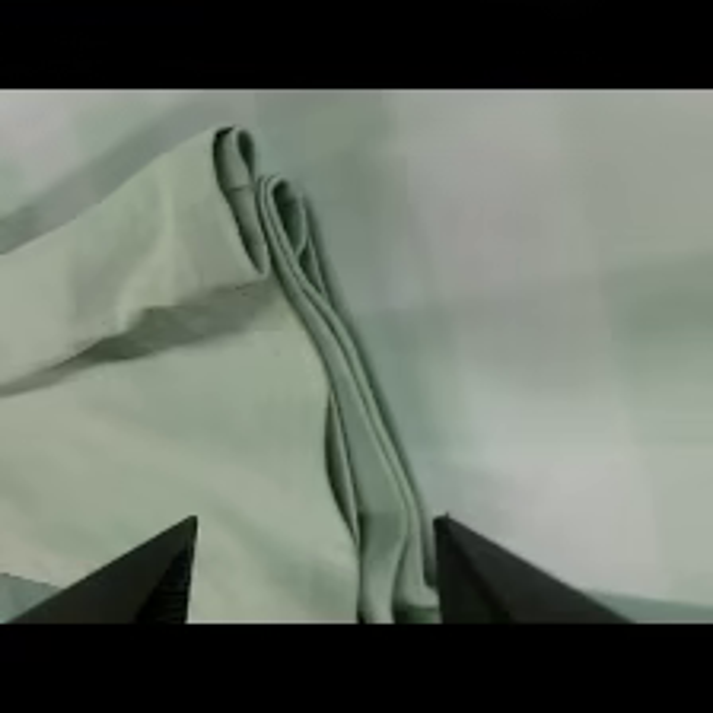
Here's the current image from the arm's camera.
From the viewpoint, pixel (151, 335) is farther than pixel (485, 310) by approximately 0.075 m.
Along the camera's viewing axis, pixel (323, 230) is 0.210 m out.
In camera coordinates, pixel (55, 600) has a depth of 0.140 m.
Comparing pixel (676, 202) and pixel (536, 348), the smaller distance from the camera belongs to pixel (676, 202).
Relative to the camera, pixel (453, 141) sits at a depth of 0.177 m.
